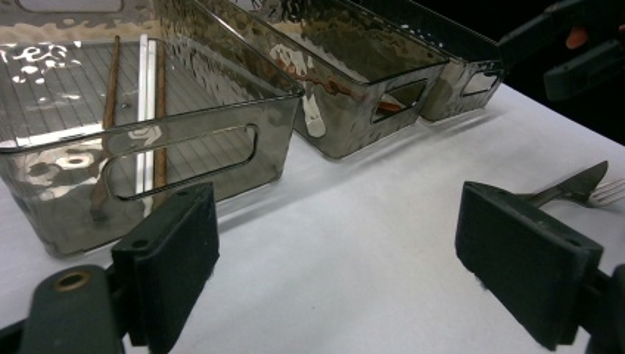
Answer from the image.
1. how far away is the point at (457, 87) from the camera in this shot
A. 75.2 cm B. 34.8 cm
B
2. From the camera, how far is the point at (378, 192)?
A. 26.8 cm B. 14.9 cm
A
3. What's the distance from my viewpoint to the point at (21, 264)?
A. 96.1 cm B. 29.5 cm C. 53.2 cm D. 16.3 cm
D
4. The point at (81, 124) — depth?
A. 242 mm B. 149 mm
A
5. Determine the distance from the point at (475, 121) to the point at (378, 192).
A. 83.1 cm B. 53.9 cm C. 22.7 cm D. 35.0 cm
C
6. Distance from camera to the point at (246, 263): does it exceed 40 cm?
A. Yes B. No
B
